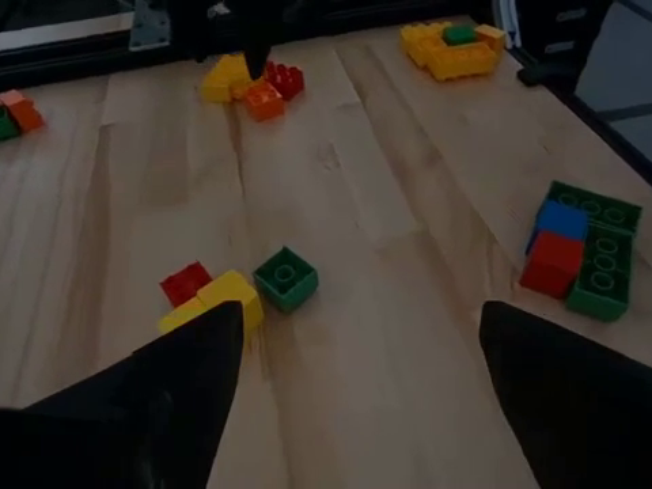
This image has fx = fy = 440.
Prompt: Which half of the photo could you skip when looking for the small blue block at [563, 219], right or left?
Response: left

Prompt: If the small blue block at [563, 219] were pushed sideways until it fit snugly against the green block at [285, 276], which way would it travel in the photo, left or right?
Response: left

